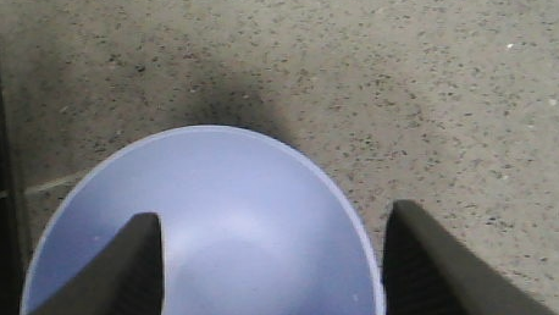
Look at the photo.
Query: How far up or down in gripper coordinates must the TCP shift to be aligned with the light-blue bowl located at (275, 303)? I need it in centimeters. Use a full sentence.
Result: The TCP, moving up or down in gripper coordinates to center on the light-blue bowl located at (275, 303), needs to go 13.7 centimeters down.
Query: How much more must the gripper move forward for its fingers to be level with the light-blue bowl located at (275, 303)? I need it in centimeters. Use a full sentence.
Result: Measured along the approach axis, the fingertips are short of the light-blue bowl located at (275, 303) by 14.7 centimeters.
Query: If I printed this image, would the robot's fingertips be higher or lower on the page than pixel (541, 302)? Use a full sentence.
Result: In the image, the robot's fingertips appear higher than pixel (541, 302).
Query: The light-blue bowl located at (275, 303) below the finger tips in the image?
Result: Yes.
